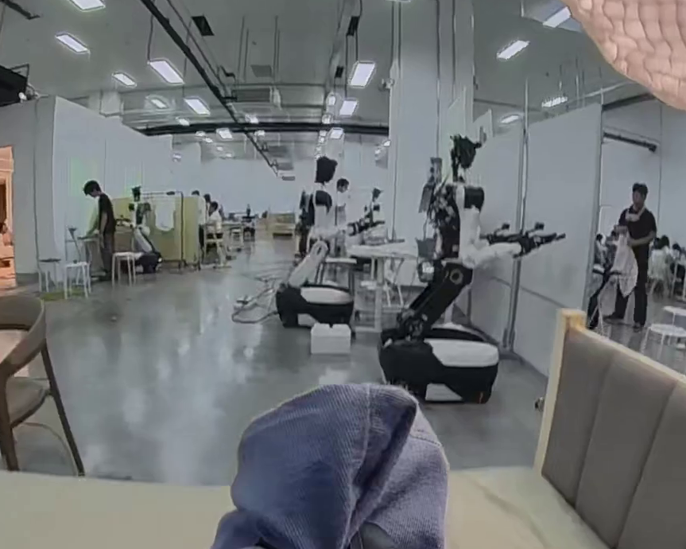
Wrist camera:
From the camera, how far is the spot at (333, 171), in cm?

410 cm

From the camera, how far is the spot at (453, 364), in cm?

245 cm

From the camera, how far is the spot at (201, 434), in cm?

216 cm

From the camera, how far is the spot at (658, 199), in cm?

722 cm

From the camera, how far is the spot at (34, 162), in cm?

581 cm

From the camera, how far is the spot at (71, 368), in cm?

302 cm

What's the depth of the spot at (121, 472) in this frame, in cm?

173 cm

How much is the distance from the spot at (453, 364) to the spot at (658, 199), in cm?

746 cm

